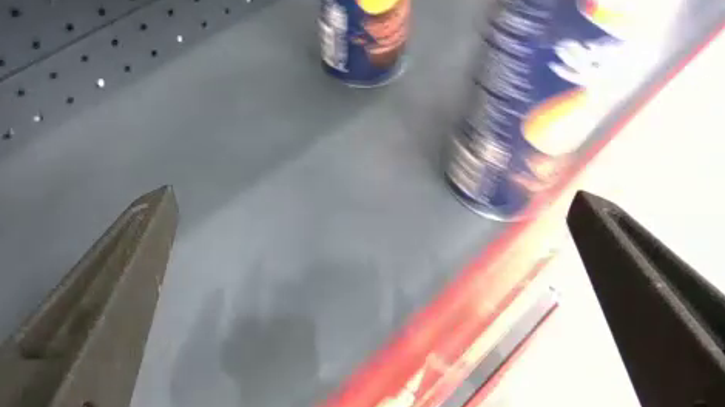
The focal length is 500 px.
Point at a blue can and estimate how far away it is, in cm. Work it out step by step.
Pixel: (364, 14)
Opposite edges: (321, 11), (409, 15)
Apparent span = sqrt((409 - 321)**2 + (15 - 11)**2) = 88 px
Real span ~ 6.4 cm
Distance = focal length * real span / apparent span = 500 * 6.4 / 88 = 36.4 cm
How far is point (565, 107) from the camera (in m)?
0.25
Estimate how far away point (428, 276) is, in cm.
30.1
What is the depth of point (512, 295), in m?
0.31
